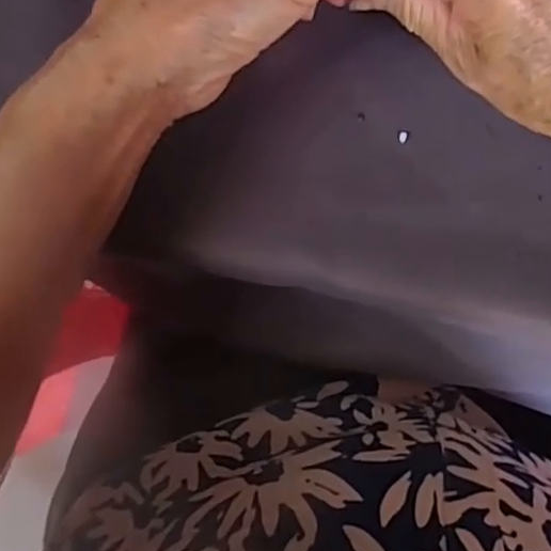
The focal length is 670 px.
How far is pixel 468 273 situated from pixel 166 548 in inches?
6.74

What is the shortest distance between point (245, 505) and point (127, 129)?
158 mm

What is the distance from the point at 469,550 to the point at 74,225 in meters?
0.184

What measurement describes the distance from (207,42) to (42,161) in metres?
0.062

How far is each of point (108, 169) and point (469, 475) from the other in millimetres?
187

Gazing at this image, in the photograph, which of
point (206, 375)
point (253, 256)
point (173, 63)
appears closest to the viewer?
point (173, 63)

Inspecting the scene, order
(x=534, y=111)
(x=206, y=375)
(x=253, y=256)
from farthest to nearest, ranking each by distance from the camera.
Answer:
(x=206, y=375)
(x=253, y=256)
(x=534, y=111)

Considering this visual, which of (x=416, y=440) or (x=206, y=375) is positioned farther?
(x=206, y=375)

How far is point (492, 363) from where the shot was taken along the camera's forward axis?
0.312m

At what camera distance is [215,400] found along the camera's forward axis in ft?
1.138

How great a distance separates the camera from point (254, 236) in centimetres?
27.3

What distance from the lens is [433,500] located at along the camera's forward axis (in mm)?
264

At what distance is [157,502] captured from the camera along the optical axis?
315 millimetres

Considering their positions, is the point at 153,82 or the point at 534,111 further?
the point at 534,111

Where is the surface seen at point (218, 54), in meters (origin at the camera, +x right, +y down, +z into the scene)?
(-0.018, -0.071, 0.216)

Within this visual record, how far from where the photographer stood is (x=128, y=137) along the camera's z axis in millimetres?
225

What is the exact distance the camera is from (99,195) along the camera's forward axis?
232mm

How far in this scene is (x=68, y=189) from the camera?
8.70 inches

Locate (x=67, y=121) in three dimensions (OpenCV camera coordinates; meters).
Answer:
(-0.062, -0.047, 0.211)

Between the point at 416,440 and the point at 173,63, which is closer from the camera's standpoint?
the point at 173,63

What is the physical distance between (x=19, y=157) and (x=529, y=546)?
9.17 inches

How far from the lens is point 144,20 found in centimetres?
20.4

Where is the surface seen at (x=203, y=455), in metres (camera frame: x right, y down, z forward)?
(-0.033, 0.083, 0.317)
